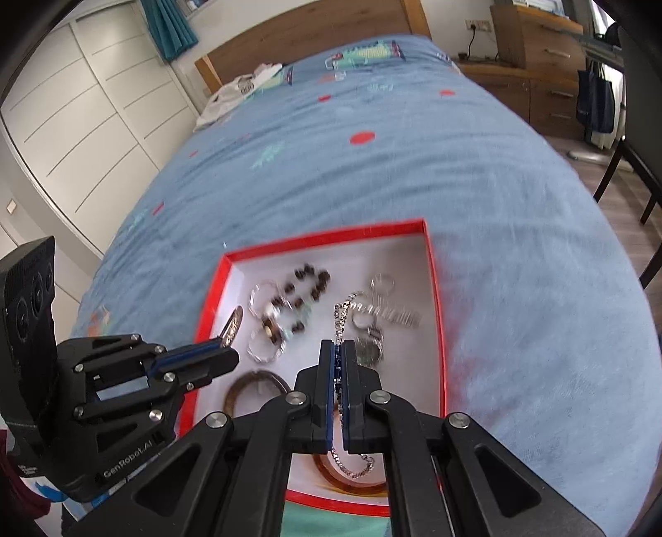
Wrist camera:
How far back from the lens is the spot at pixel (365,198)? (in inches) About 11.1 inches.
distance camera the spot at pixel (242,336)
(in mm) Estimated at 235 millimeters.
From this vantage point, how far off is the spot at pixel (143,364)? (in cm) Depth: 12.2 centimeters.
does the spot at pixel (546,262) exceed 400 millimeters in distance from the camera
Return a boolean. False
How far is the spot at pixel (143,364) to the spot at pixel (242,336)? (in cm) Around 11.7 centimeters, point to point.
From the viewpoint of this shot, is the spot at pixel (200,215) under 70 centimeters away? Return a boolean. True
